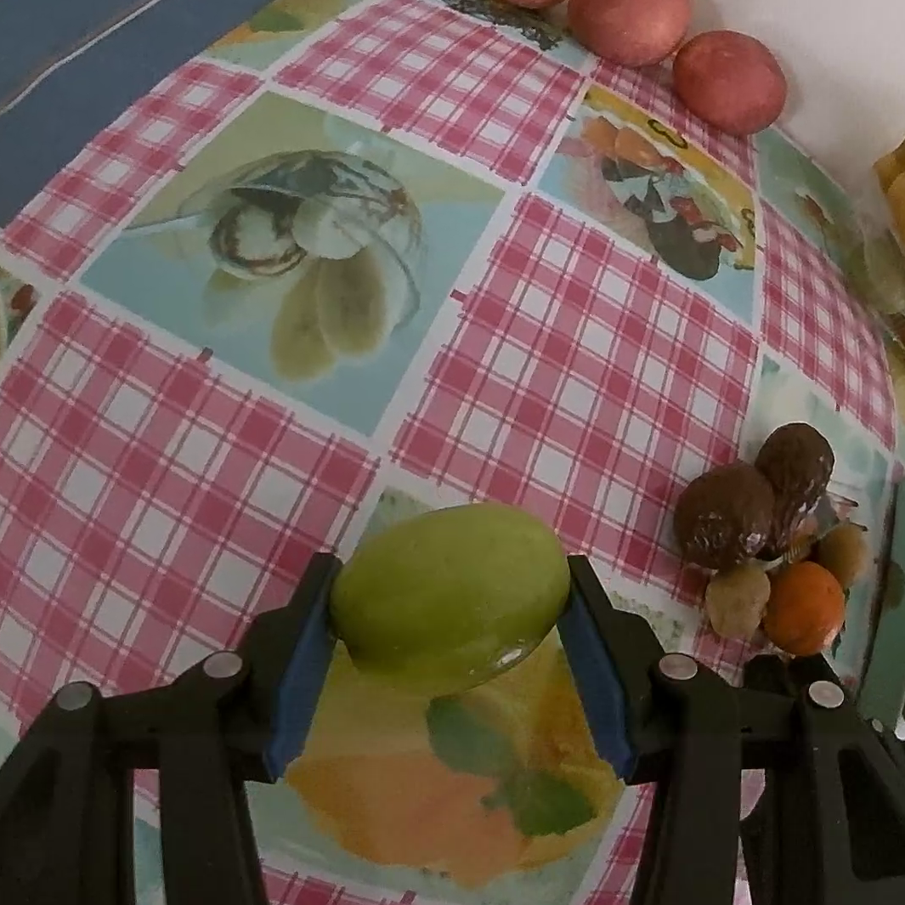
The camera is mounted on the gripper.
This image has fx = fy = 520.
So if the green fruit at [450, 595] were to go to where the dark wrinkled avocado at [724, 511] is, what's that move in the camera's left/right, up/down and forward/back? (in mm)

86 millimetres right, then 4 millimetres up, then 53 millimetres forward.

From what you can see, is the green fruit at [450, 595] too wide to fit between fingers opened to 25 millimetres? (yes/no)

Yes.

